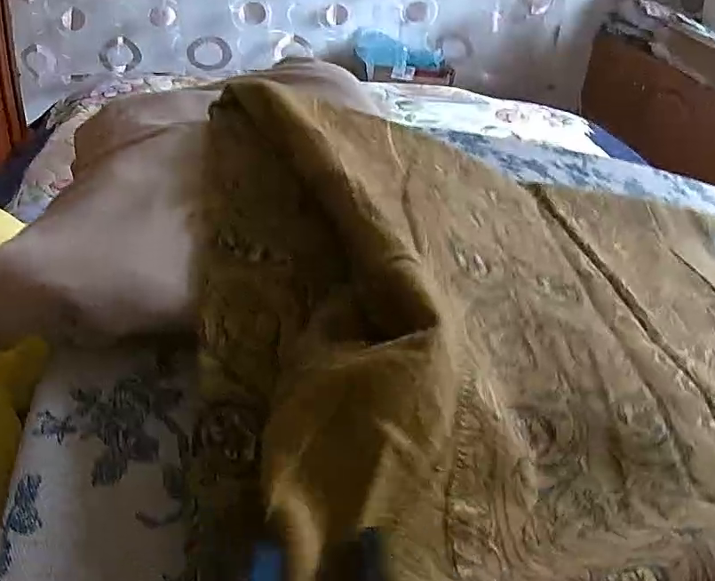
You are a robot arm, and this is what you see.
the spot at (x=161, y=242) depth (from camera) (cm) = 15.8
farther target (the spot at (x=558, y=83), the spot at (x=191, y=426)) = spot at (x=558, y=83)
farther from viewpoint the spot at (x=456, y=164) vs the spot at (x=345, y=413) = spot at (x=456, y=164)
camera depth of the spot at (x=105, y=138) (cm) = 23.1
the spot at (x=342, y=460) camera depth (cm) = 10.9
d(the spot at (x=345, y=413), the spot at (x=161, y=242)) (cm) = 8.2
